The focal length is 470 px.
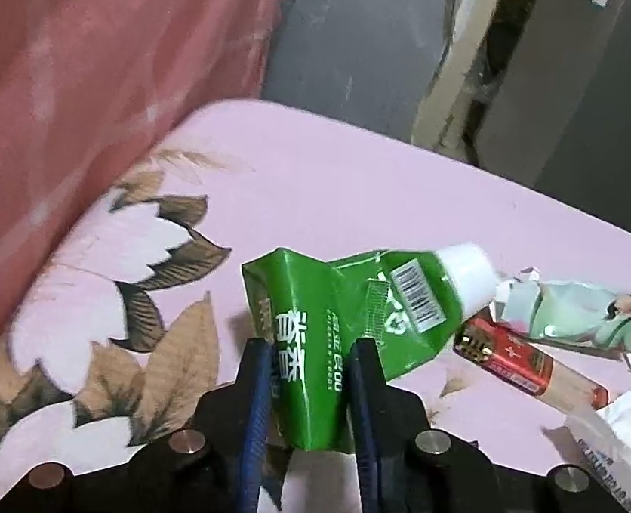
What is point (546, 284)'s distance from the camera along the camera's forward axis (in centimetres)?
20.4

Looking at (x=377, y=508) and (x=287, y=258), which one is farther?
(x=287, y=258)

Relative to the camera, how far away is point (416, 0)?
495 mm

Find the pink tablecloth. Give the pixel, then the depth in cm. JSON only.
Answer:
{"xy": [341, 195], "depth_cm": 25.4}

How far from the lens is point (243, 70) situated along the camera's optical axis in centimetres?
39.6

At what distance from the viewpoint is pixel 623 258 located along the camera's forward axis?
0.983 ft

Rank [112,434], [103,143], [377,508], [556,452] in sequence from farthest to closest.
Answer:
[103,143], [556,452], [112,434], [377,508]

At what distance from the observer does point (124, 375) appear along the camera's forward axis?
13.8cm

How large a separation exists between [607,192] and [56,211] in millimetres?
1171

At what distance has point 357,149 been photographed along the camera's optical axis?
29.6 cm

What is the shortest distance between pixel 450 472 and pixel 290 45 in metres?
0.58

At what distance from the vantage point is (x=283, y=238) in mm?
214

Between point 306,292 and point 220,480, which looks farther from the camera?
point 306,292

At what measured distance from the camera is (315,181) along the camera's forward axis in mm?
255

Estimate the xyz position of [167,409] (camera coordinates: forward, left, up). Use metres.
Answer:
(0.136, 0.046, -0.048)

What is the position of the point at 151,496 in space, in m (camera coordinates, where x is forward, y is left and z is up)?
(0.063, 0.026, -0.038)

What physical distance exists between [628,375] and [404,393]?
189 millimetres

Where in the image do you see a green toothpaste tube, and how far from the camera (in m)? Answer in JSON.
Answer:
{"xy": [349, 316], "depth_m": 0.140}

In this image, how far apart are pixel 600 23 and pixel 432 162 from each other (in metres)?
0.83
